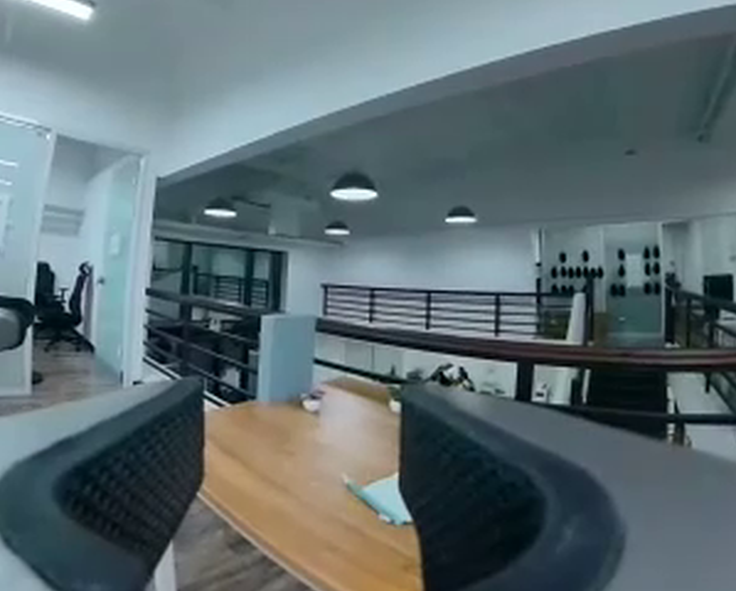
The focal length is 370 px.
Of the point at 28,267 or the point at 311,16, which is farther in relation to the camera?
the point at 28,267

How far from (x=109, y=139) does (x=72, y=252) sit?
291.7cm

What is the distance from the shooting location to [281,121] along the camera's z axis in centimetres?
215.6

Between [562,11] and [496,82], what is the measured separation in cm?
43.9

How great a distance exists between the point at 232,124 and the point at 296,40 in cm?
83.4

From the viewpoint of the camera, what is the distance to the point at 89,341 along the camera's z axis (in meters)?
4.277

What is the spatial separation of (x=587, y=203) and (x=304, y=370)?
590.7 cm

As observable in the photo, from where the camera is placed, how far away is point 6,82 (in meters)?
1.872

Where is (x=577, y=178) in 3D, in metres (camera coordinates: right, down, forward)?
(3.435, -1.717, 5.543)

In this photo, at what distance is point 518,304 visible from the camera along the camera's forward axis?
6.832m

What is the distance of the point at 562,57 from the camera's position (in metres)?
1.294

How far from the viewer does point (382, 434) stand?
118.0 cm

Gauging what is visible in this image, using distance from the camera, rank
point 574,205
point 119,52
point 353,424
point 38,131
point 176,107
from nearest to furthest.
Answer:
1. point 353,424
2. point 38,131
3. point 119,52
4. point 176,107
5. point 574,205

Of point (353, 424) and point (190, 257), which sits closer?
point (353, 424)

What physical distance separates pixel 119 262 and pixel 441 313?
231.96 inches

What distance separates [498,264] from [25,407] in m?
7.042

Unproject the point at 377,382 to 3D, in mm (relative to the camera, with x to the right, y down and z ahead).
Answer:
(47, 394, 1724)

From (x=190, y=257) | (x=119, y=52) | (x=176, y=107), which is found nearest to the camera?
(x=119, y=52)

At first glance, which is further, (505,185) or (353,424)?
(505,185)

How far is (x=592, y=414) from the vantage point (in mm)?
1345

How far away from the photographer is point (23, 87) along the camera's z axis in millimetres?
2000

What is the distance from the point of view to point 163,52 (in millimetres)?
2918

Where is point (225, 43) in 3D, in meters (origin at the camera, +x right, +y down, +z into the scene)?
(-1.238, -2.205, 2.614)
